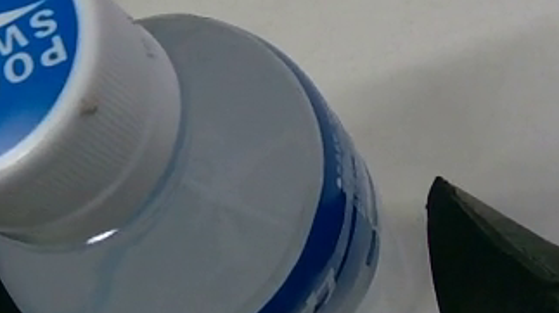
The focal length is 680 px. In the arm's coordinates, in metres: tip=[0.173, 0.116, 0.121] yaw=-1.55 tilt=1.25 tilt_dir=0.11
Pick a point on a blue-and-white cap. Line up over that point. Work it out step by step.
Blue-and-white cap: pixel (19, 102)
Where the gripper would land: (233, 202)
Error right in the picture ≈ 0.007 m, after correcting for the viewing angle (in raw pixels, the point is left of the landing spot)
Error up in the picture ≈ -0.012 m, after correcting for the viewing angle (in raw pixels, the point is above the landing spot)
Picture right, in the arm's axes = (cos(yaw), sin(yaw)) = (cos(-1.55), sin(-1.55)) = (0.021, -1.000)
Picture up, in the arm's axes = (-sin(yaw), cos(yaw)) = (1.000, 0.021)
Move = error right × picture right + error up × picture up = 0.007 × (0.021, -1.000) + (-0.012) × (1.000, 0.021) = (-0.012, -0.007) m
Goal = tip + move = (0.173, 0.116) + (-0.012, -0.007) = (0.161, 0.109) m
Distance to move = √((-0.012)² + (-0.007)²) = 0.014 m
Lined up before moving (within 0.02 m)? 0.014 < 0.02, so yes
